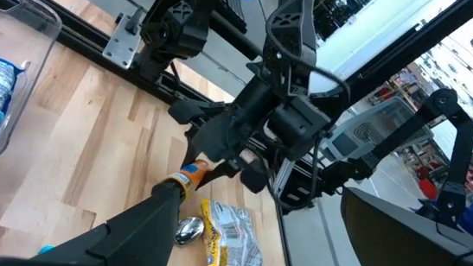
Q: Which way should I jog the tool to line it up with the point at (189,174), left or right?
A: left
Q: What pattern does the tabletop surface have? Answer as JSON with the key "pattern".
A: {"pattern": "wood grain"}
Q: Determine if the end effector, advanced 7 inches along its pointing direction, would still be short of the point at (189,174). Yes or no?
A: yes
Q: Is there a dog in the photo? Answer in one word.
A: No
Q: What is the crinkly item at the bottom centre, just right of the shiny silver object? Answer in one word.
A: Bag
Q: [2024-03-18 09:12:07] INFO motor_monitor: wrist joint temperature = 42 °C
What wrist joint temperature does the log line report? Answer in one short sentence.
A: The wrist joint temperature is 42 °C.
